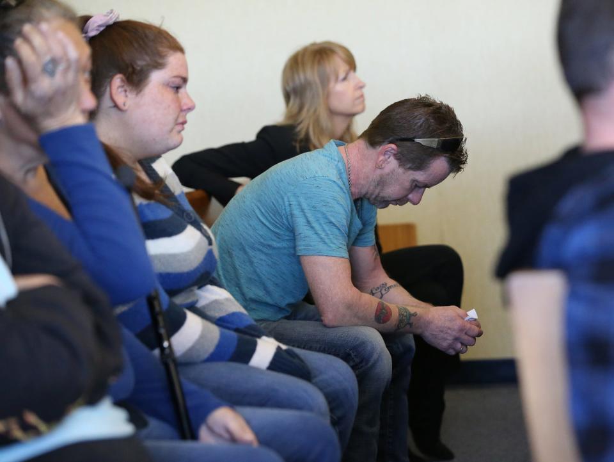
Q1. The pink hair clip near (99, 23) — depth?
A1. 7.2 ft

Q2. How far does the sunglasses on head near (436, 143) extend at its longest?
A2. 0.5 ft

